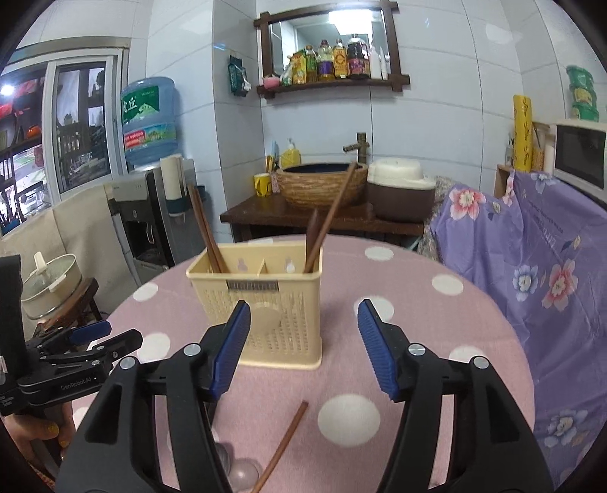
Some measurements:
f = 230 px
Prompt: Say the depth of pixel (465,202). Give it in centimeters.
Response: 61.4 centimeters

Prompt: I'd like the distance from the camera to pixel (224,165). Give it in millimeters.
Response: 927 millimeters

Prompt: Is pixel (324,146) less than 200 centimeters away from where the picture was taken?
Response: Yes

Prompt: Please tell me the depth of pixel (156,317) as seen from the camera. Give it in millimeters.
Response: 372 millimeters

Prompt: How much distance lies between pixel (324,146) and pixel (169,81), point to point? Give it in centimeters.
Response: 83.1 centimeters

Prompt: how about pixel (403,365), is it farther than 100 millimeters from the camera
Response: No

